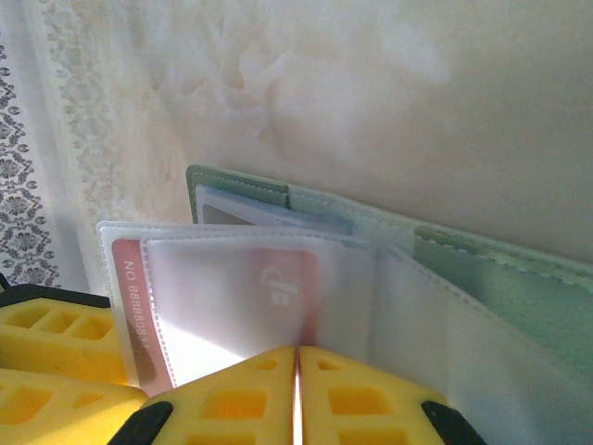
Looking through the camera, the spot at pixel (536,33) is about 5.2 cm away.
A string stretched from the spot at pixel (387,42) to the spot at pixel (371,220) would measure 3.7 cm.
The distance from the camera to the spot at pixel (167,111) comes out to 17.1 cm.
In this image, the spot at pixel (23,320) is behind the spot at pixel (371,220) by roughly 3.6 cm.
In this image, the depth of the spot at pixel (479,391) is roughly 6.9 cm.
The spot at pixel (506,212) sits 6.1 cm from the camera.
